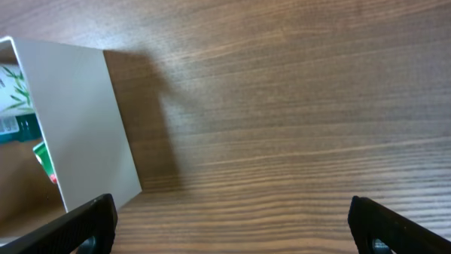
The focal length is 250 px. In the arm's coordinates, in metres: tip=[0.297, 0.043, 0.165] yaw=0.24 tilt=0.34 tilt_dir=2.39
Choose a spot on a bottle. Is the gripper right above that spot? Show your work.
Bottle: pixel (19, 127)
Where the gripper would land: (270, 125)
Gap right in the picture ≈ -0.298 m
Gap up in the picture ≈ -0.006 m
Picture right, in the arm's axes = (cos(yaw), sin(yaw)) = (cos(0.24), sin(0.24)) = (0.971, 0.238)
Picture up, in the arm's axes = (-sin(yaw), cos(yaw)) = (-0.238, 0.971)
Move = gap right × picture right + gap up × picture up = -0.298 × (0.971, 0.238) + (-0.006) × (-0.238, 0.971) = (-0.288, -0.077) m
New position = tip + move = (0.297, 0.043) + (-0.288, -0.077) = (0.009, -0.034) m
Length of the move = √((-0.288)² + (-0.077)²) = 0.298 m
Lined up (within 0.02 m)? 0.298 ≥ 0.02, so no
